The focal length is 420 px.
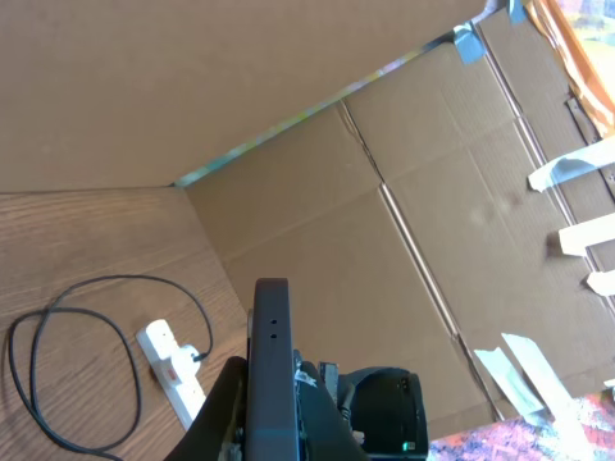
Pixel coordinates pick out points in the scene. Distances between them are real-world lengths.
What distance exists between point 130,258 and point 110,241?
46 mm

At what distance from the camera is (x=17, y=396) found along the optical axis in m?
0.44

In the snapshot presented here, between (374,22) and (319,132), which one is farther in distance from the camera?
(319,132)

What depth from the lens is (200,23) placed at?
1.361 feet

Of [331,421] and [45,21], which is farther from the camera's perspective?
[45,21]

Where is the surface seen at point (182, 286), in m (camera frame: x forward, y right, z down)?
(0.839, -0.257, 0.114)

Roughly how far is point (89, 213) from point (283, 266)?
0.48 meters

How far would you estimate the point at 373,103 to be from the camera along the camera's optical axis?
93.8 centimetres

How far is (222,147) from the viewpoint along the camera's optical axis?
35.24 inches

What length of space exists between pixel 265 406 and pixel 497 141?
95.2 cm

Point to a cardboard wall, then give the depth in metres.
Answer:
(123,88), 0.453 metres

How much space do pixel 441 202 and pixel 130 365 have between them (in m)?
0.70

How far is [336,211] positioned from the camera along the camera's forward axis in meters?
0.98

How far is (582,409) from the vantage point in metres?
0.94

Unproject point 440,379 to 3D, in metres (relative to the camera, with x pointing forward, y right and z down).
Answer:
(0.977, 0.303, 0.343)

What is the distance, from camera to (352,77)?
2.878ft

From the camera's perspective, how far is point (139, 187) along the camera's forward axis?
0.86 metres

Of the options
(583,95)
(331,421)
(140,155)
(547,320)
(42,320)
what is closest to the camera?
(331,421)
